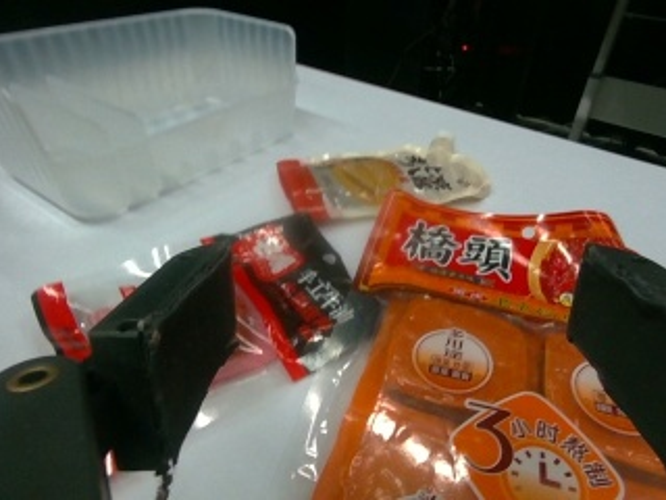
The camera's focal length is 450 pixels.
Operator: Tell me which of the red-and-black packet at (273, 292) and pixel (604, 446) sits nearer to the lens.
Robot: Pixel (604, 446).
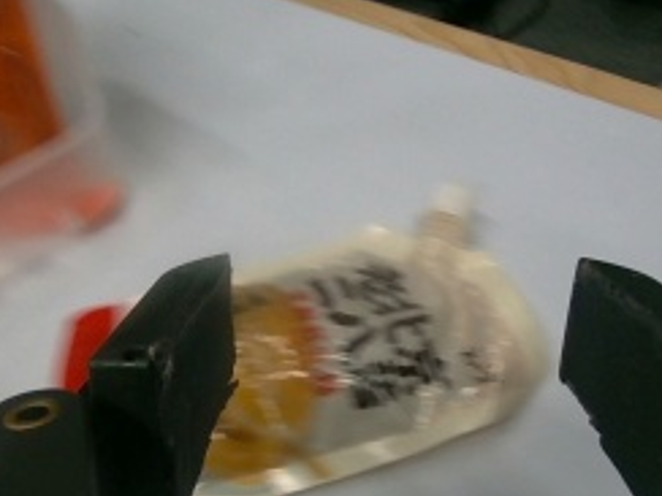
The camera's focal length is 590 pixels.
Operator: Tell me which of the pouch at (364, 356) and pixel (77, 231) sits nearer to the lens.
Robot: The pouch at (364, 356).
